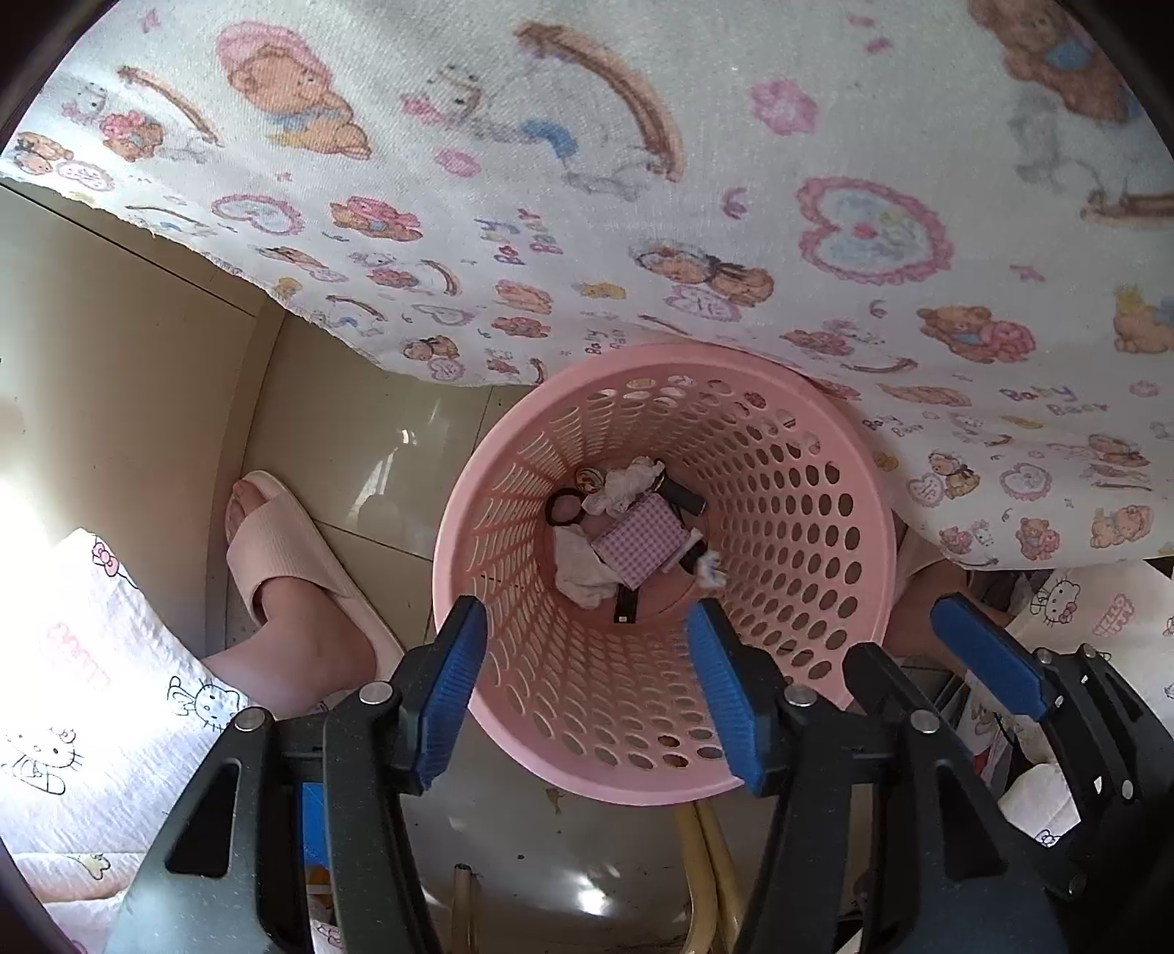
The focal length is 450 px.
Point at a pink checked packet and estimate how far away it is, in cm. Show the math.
Position in the image: (638, 547)
Opposite edges: (612, 567), (672, 512)
Apparent size = sqrt((672 - 612)^2 + (567 - 512)^2) = 81 px
Real size: about 7.2 cm
Distance = focal length * real size / apparent size = 450 * 7.2 / 81 = 40.0 cm
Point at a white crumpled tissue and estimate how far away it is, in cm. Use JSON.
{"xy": [581, 574], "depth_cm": 40.5}
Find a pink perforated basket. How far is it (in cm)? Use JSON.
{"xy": [828, 574], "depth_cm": 26.0}
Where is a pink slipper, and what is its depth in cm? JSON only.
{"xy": [279, 542], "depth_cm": 33.9}
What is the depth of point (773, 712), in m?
0.07
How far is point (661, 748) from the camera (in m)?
0.24
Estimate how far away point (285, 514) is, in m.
0.36
